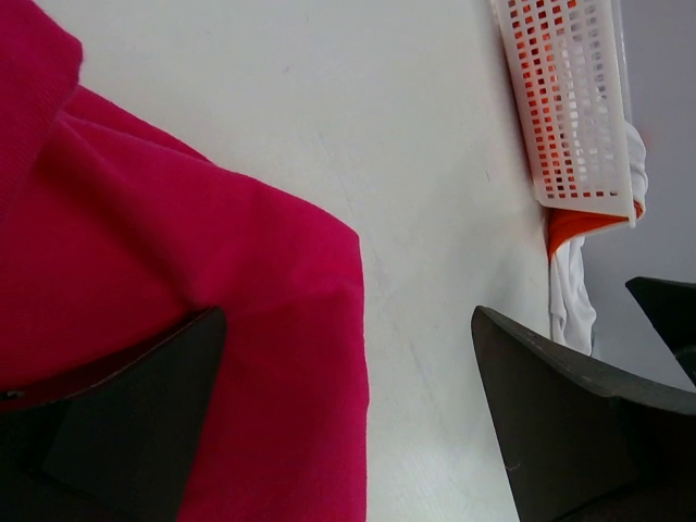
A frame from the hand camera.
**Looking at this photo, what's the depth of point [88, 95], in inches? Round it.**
5 in

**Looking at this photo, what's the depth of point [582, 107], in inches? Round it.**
17 in

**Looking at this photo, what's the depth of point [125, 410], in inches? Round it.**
3 in

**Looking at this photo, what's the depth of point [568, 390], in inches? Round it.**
3 in

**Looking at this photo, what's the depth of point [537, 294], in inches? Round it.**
21 in

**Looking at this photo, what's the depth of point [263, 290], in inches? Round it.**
6 in

